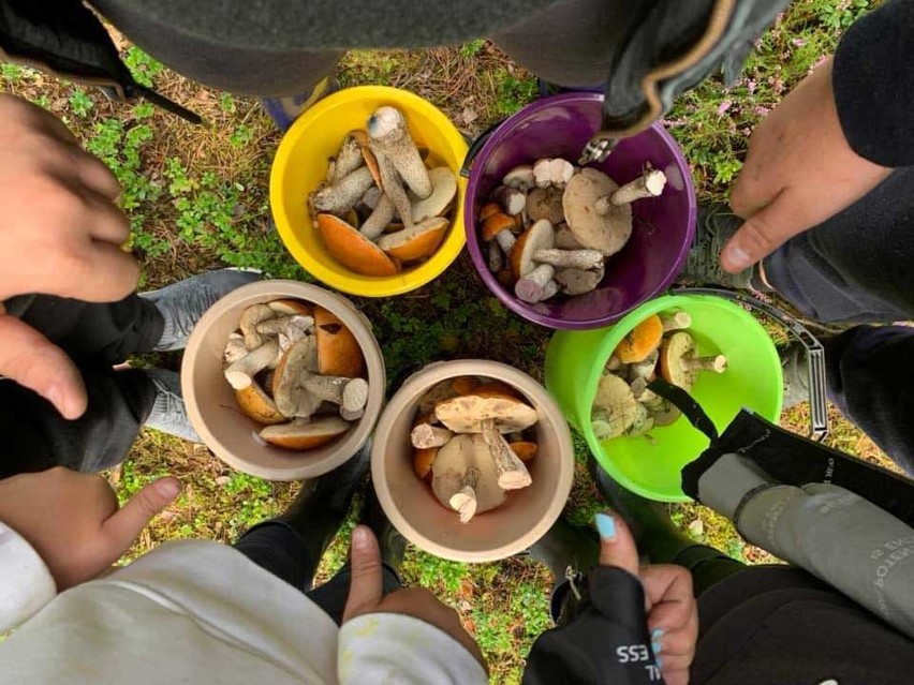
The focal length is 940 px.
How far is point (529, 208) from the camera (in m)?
1.084
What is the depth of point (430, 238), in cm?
106.7
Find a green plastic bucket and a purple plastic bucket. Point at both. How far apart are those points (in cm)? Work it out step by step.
Green plastic bucket: at (709, 389), depth ~ 113.9 cm
Purple plastic bucket: at (622, 165), depth ~ 108.9 cm
Difference in the image plane ~ 28.6 cm
Depth difference = 113.9 - 108.9 = 5.0 cm
Distance = sqrt(difference in the image plane**2 + depth difference**2) = sqrt(28.6**2 + 5.0**2) = 29.0 cm
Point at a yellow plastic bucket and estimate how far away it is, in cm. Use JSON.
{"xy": [312, 169], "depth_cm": 112.4}
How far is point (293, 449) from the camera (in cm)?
107.4
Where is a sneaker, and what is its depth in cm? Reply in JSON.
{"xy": [193, 302], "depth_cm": 118.9}
